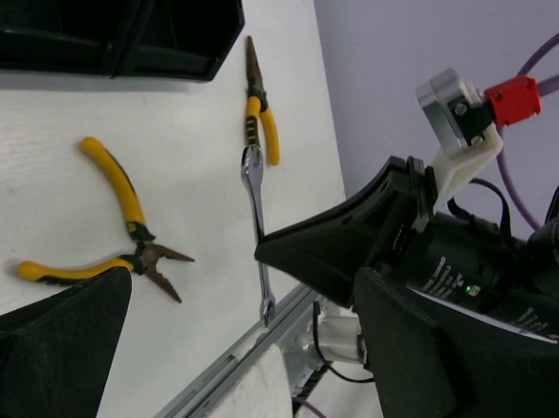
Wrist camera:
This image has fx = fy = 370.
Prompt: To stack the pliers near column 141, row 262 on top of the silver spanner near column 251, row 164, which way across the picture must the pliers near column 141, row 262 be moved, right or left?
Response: right

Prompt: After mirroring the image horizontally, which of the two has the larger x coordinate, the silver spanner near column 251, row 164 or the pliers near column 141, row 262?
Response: the pliers

